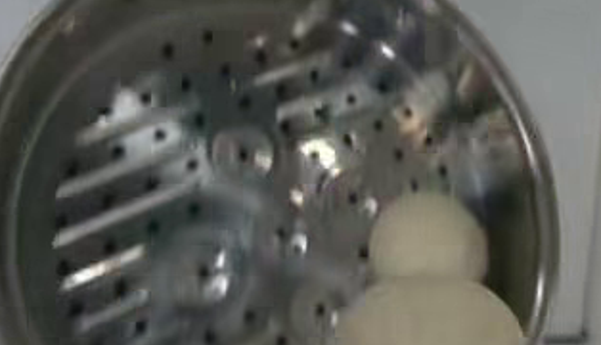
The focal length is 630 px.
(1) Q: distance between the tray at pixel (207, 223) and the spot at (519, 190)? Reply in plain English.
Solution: Going straight from the tray at pixel (207, 223) to the spot at (519, 190) covers 18.6 cm.
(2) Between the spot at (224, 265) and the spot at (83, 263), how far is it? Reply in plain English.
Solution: The 3D distance between the spot at (83, 263) and the spot at (224, 265) comes to 7.3 cm.
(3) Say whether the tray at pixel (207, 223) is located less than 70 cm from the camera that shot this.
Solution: yes
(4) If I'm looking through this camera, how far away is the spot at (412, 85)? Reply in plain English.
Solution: The distance between the lens and the spot at (412, 85) is 41.8 cm.
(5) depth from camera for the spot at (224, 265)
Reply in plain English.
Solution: The spot at (224, 265) has a depth from the camera of 36.9 cm.
